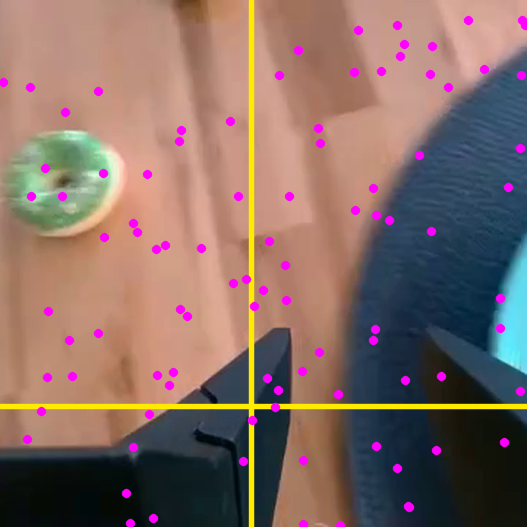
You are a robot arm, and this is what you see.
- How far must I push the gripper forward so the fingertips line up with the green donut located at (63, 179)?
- 11.5 cm ahead.
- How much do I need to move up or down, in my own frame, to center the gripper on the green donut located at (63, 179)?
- 1.8 cm up.
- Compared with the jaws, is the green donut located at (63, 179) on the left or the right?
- Left!
